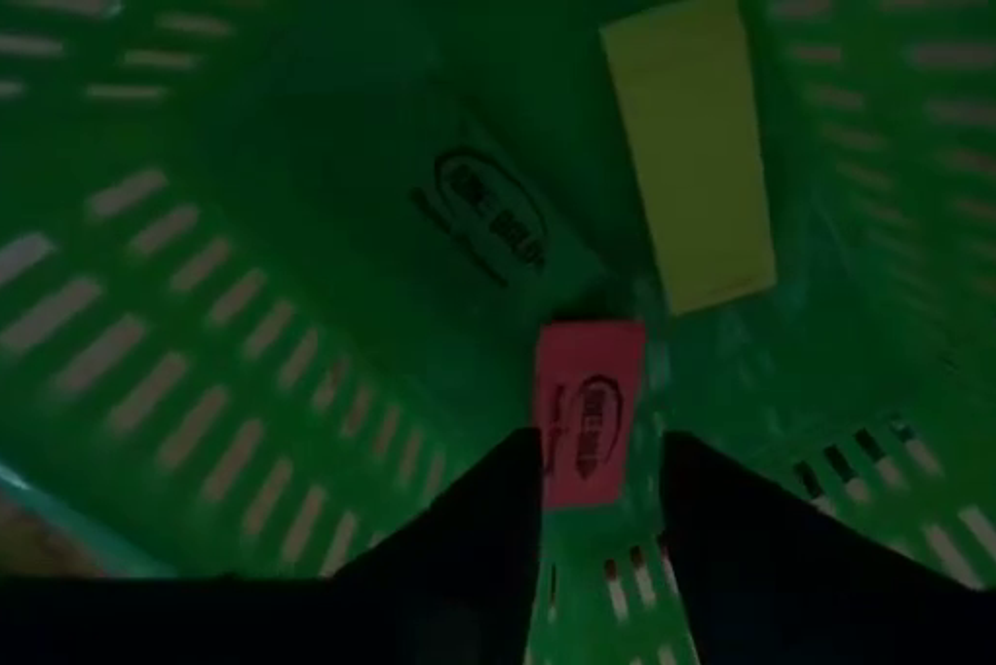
**Pushing it away from the image centre, which direction does the yellow eraser at <679, 59> go: left or right?**
right

**After a horizontal flip of this frame, like a selfie preview, where would the yellow eraser at <679, 59> appear: right or left?**
left

